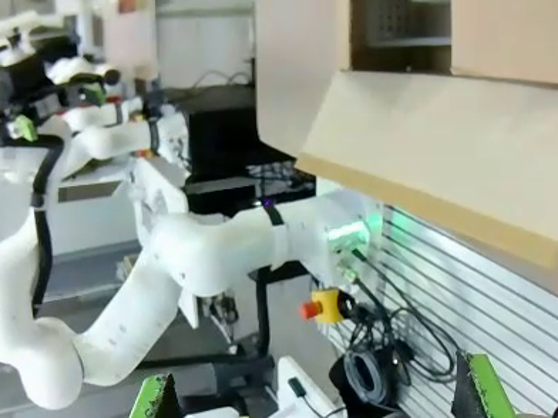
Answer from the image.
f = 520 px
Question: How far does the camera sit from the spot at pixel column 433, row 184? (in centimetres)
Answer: 39.9 cm

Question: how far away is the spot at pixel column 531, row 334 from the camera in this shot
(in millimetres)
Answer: 666 mm

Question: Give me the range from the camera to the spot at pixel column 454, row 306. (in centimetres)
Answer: 81.1 cm

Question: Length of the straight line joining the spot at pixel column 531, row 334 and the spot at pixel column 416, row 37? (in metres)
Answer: 0.440 m

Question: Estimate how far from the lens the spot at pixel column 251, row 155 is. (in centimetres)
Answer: 212.4 cm

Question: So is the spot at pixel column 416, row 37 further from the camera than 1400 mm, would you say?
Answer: no

